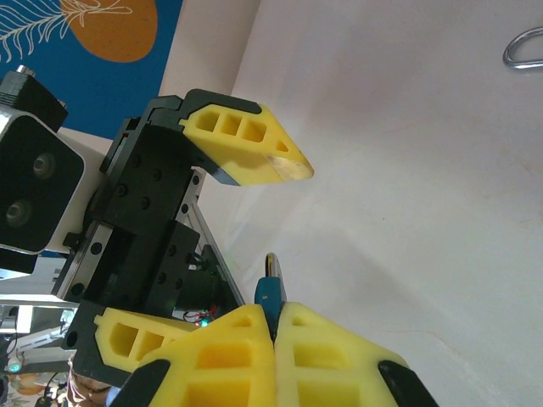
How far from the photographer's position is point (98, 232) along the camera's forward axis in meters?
0.157

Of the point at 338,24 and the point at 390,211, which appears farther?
the point at 338,24

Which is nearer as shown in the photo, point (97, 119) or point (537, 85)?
point (537, 85)

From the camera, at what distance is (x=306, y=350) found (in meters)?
0.072

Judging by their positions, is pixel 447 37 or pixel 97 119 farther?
pixel 97 119

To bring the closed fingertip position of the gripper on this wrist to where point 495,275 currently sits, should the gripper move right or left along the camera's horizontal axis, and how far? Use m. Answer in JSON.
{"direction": "right", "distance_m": 0.119}

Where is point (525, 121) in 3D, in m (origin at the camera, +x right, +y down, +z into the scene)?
(0.138, -0.044, 0.179)

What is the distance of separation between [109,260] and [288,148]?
0.341 feet

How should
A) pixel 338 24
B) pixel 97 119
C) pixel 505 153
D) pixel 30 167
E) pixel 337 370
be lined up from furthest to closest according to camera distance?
pixel 97 119 → pixel 338 24 → pixel 505 153 → pixel 30 167 → pixel 337 370

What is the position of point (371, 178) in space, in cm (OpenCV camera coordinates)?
(8.3, -2.1, 27.3)

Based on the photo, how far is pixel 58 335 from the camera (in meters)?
1.180

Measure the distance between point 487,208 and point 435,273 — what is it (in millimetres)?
50

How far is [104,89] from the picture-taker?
0.625 metres

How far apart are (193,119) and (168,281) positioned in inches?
3.52

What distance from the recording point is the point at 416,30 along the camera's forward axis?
0.858 ft

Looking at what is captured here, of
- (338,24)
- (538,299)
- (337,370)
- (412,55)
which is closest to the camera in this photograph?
(337,370)

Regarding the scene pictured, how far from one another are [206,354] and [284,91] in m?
0.421

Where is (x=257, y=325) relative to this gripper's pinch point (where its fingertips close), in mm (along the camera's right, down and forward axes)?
(-4, -5, -15)

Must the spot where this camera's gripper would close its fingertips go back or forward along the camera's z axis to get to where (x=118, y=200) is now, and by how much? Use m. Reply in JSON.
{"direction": "forward", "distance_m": 0.063}

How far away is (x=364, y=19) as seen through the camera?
0.325 metres

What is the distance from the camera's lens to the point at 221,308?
473 millimetres

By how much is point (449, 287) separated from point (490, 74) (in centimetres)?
13.1

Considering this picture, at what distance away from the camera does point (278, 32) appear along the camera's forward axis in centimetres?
50.9

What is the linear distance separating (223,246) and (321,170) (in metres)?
0.254

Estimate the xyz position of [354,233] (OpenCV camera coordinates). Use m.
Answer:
(0.070, 0.025, 0.278)

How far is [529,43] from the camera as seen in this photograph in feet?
0.606

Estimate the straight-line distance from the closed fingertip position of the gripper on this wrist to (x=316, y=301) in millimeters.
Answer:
221
